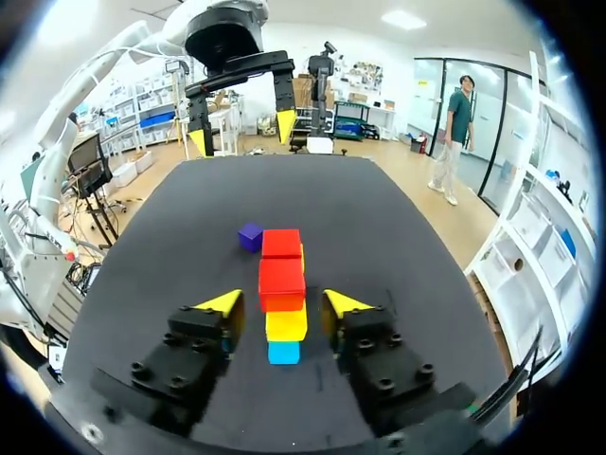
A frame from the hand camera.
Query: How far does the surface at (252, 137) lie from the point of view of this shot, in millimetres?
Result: 3525 millimetres
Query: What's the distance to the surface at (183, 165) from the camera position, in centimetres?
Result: 58.9 centimetres
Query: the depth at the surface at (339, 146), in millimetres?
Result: 3260 millimetres
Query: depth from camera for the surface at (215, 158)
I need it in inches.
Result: 24.5 inches
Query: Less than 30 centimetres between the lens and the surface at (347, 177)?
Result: no
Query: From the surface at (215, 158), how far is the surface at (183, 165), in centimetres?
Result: 11.5 centimetres
